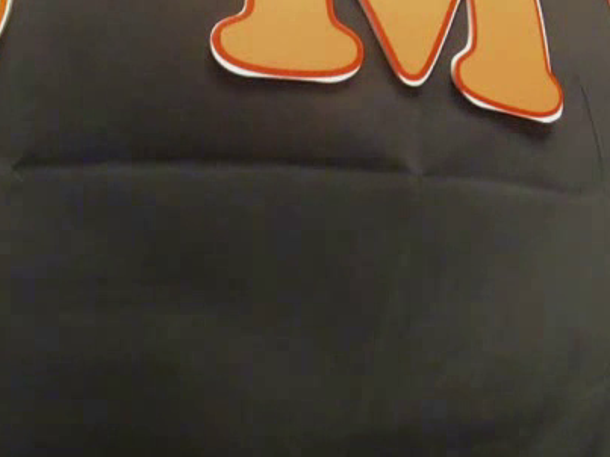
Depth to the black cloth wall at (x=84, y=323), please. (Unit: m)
approx. 0.368 m
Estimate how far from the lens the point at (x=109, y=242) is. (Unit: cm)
approx. 36.0 cm
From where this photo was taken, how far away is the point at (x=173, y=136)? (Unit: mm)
approx. 355 mm
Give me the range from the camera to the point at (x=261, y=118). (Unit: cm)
approx. 37.2 cm
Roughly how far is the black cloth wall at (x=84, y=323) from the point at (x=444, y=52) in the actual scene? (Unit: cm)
approx. 42.8 cm
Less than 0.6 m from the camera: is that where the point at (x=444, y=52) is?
yes
